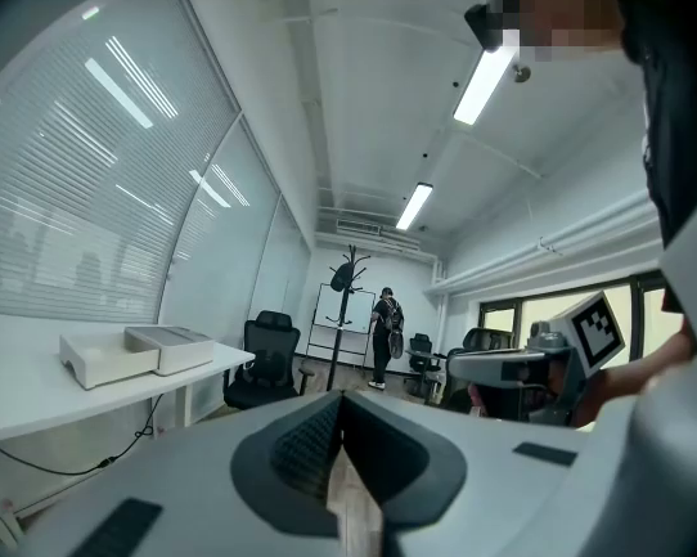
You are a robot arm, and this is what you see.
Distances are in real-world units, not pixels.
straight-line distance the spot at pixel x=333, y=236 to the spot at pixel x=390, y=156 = 1891 mm
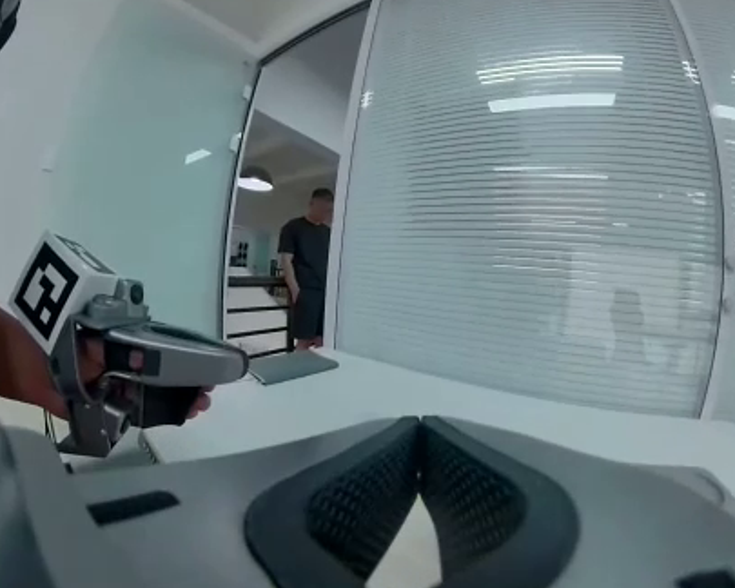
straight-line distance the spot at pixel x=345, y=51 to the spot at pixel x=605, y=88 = 2439 mm
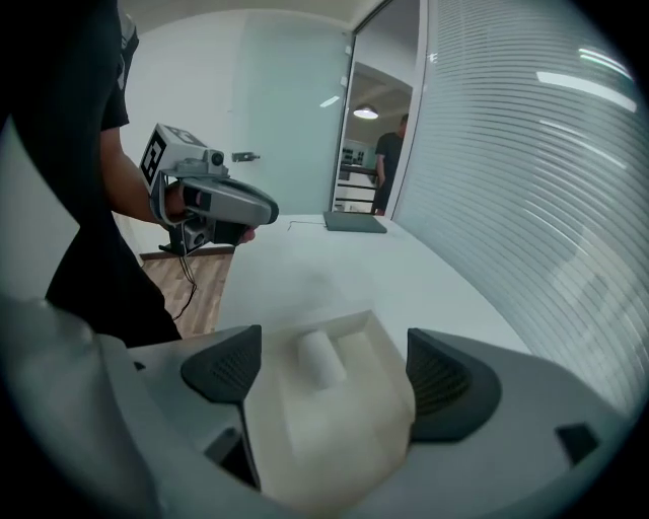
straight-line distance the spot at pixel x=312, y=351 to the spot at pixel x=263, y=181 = 1472 mm
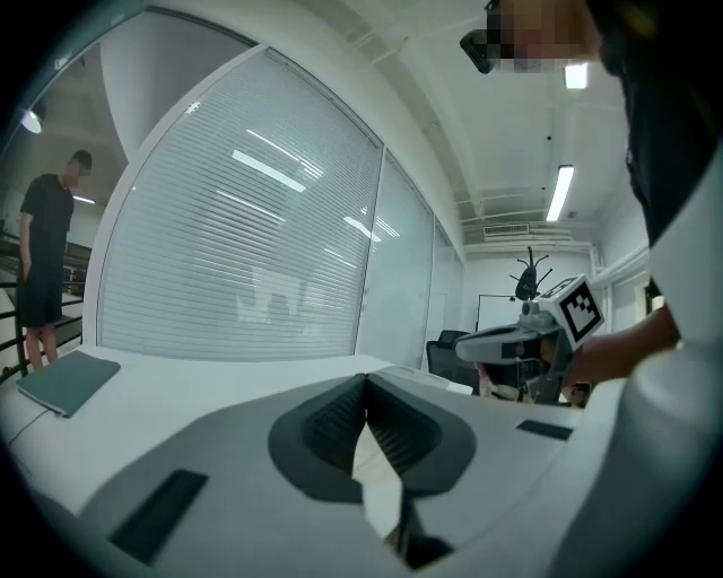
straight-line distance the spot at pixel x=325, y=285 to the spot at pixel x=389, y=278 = 532 mm
